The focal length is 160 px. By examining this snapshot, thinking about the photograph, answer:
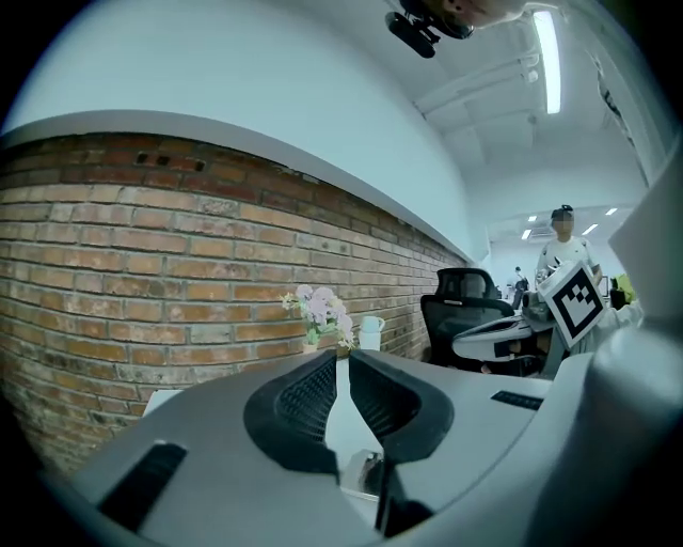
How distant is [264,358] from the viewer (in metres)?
0.424

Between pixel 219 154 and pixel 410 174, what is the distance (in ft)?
2.833

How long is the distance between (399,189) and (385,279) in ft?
1.427

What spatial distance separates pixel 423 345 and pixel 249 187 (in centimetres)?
136.4

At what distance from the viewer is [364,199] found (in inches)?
25.58

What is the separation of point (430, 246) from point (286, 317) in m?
1.172

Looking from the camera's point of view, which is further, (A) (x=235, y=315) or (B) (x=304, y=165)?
(B) (x=304, y=165)

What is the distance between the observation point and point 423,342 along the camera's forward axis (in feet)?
3.506

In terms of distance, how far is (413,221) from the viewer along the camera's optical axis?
843 mm

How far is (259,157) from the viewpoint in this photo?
1.383 ft

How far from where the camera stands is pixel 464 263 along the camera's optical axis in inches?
79.29

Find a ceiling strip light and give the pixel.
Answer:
[550,59]

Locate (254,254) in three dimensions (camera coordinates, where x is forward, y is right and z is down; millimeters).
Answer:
(425, -248, -52)

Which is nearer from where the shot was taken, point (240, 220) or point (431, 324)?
point (240, 220)

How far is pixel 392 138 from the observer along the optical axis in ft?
2.214

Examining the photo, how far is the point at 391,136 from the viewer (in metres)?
0.672

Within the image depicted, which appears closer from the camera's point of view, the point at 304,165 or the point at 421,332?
the point at 304,165

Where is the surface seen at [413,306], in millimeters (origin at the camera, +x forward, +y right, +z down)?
(970, 459, 211)
